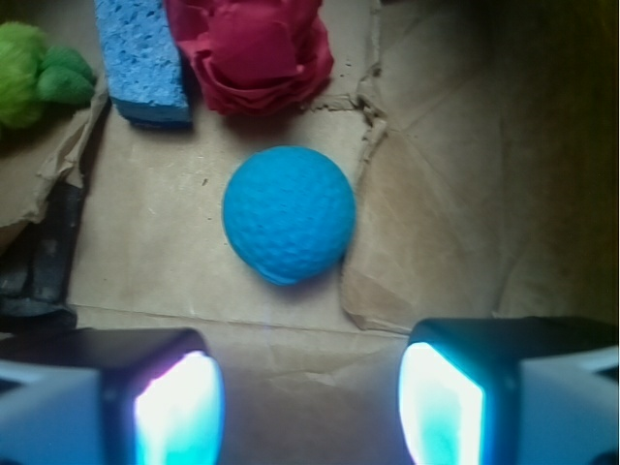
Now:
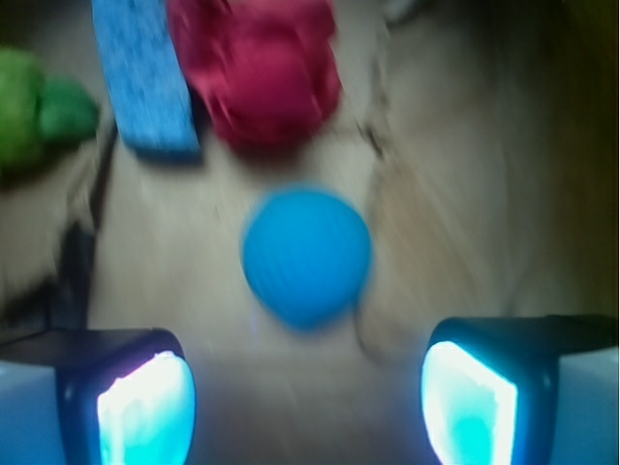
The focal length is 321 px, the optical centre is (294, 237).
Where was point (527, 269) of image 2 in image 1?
[522, 242]
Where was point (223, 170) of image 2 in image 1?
[212, 137]
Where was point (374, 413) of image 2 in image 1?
[357, 386]
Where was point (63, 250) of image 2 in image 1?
[51, 207]
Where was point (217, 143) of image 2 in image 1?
[207, 111]
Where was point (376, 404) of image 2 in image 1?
[359, 377]
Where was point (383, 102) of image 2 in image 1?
[375, 75]
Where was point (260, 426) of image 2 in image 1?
[237, 395]
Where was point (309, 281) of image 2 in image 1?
[285, 231]
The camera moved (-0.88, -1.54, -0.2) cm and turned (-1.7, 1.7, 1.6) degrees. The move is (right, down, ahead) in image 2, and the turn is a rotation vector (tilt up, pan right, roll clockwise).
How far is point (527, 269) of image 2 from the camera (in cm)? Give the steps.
In image 1: (522, 242)
Lens distortion: too large to triangulate
Depth by eye ≈ 11.2 cm
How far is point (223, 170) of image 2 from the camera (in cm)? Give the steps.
In image 1: (212, 137)
Lens distortion: small
Without the rotation = (212, 137) rotated by (1.7, -1.7, -1.6) degrees = (198, 128)
Shift in y = 128 - 170 = -42 px
Pixels from centre = 128 - 237 = -109 px
Depth = (focal length * move down - pixels from centre * move ahead) / shift = (321 * (-1.54) - (-109) * (-0.2)) / (-42) = (-494.34 - 21.8) / (-42) = -516.14 / (-42) = 12.3 cm
